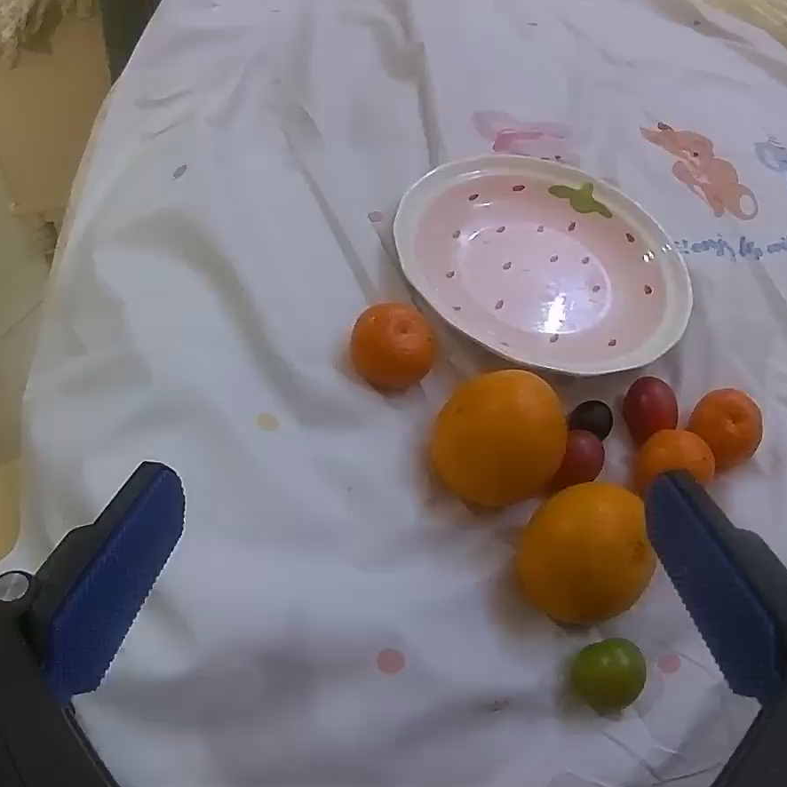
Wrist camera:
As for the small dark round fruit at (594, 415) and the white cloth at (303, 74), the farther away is the white cloth.
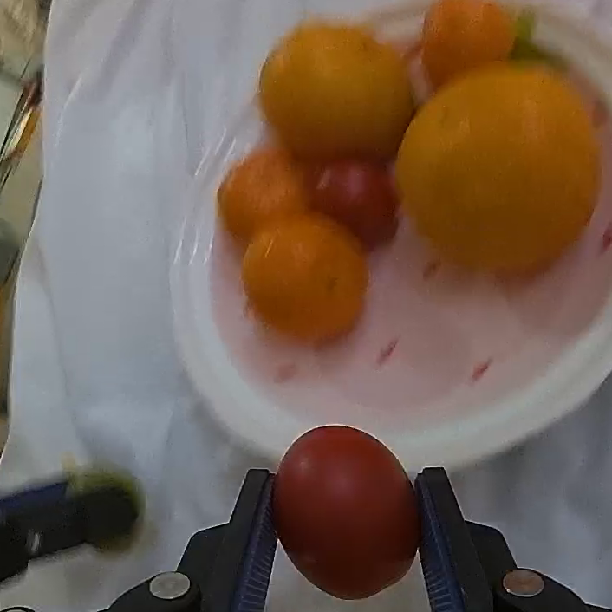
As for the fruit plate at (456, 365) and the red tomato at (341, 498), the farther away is the fruit plate.
